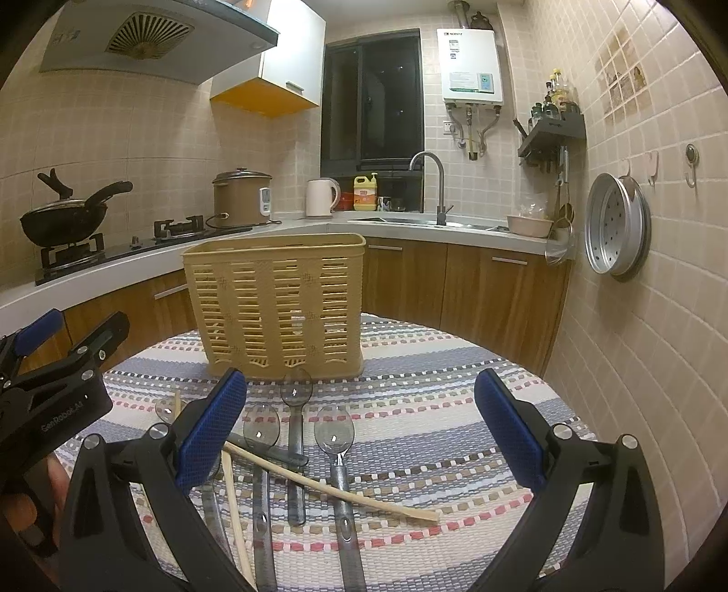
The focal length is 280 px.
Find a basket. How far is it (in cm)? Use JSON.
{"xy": [276, 305], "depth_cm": 25.9}
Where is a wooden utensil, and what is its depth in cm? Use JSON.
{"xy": [423, 514], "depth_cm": 14.4}
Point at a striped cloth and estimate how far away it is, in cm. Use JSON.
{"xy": [423, 449], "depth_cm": 20.5}
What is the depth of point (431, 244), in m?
1.03
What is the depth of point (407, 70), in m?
1.33
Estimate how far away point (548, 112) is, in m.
0.66
